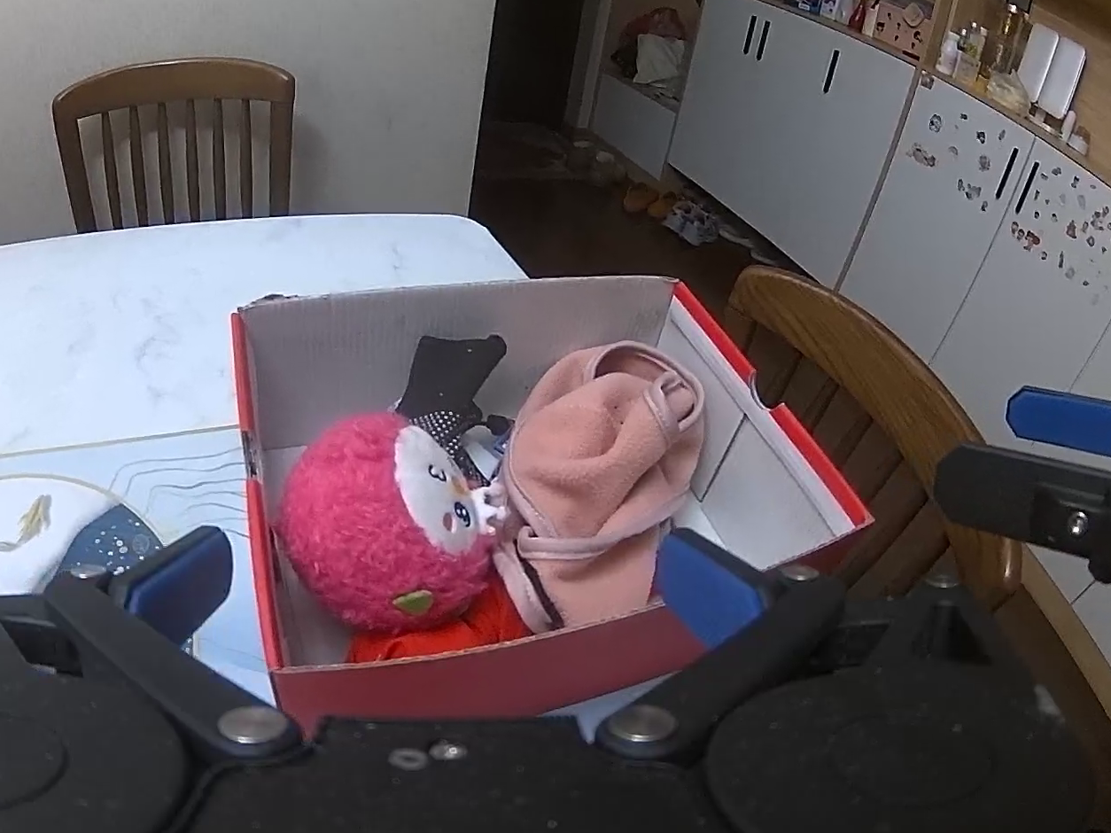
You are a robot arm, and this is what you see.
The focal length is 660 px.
[request] Where the pink plush toy is the reference, is the pink fleece garment @ x=614, y=462 right or left of it in the photo?
[reply] right
[request] To reach the red-and-white cardboard box @ x=314, y=362, which way would the orange cloth @ x=491, y=621 need to slide across the image, right or left?
[reply] left
[request] Seen from the camera, does the red-and-white cardboard box @ x=314, y=362 appear farther or closer than the pink plush toy?
[reply] farther
[request] To reach the red-and-white cardboard box @ x=314, y=362 in this image, which way should the pink plush toy go vertically?
[reply] up
[request] In the image, should the orange cloth @ x=491, y=621 move up or down to reach the red-and-white cardboard box @ x=314, y=362?
[reply] up
